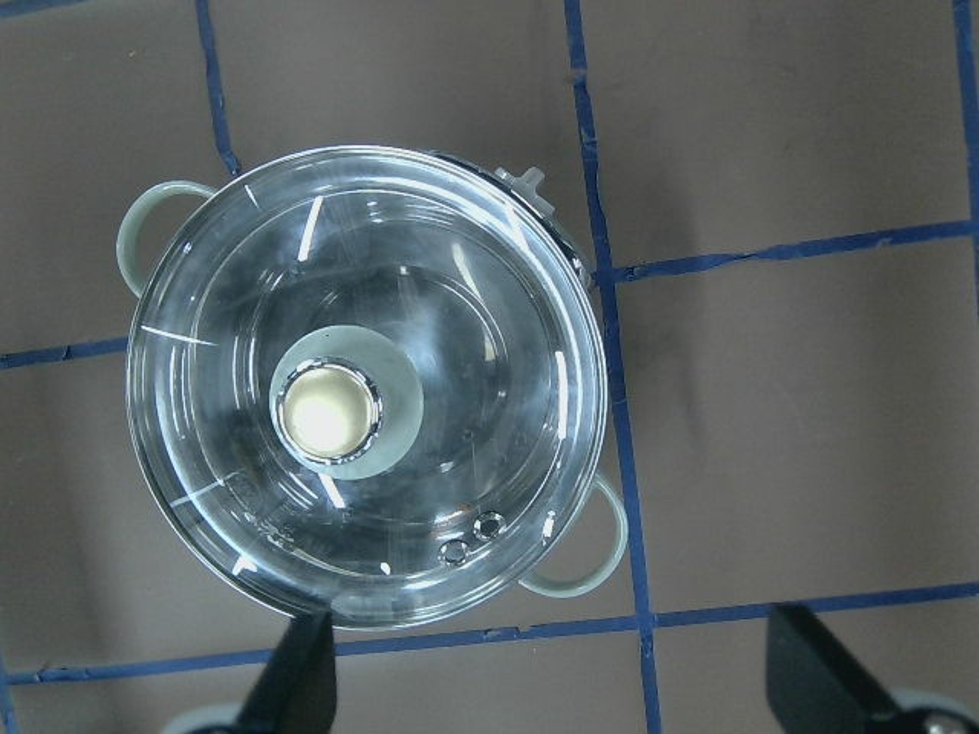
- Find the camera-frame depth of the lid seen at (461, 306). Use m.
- Approx. 0.366 meters.
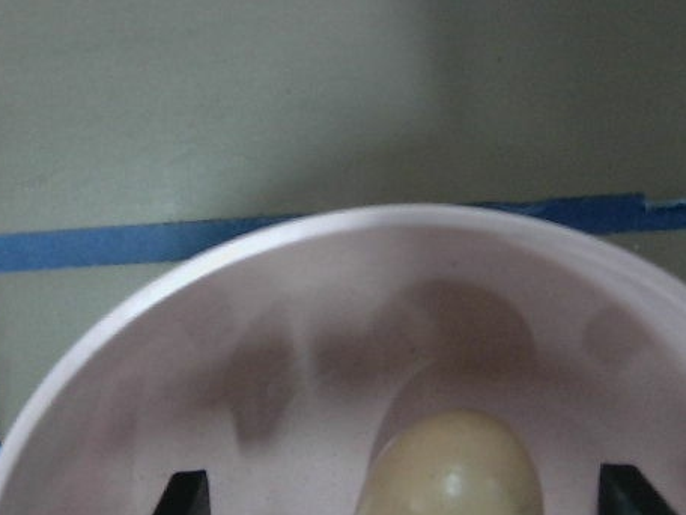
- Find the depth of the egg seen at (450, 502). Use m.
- Approx. 0.147 meters.
